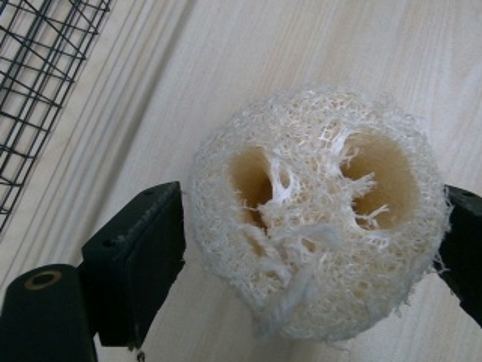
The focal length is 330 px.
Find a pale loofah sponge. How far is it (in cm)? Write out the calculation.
Location: (321, 208)
Opposite edges: (243, 111), (399, 302)
Apparent size = √((399 − 243)² + (302 − 111)²) = 247 px
Actual size ≈ 5.8 cm
Depth = focal length × actual size / apparent size = 330 × 5.8 / 247 = 7.7 cm
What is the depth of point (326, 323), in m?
0.067
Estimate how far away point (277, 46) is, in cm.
16.4
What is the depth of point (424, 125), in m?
0.161
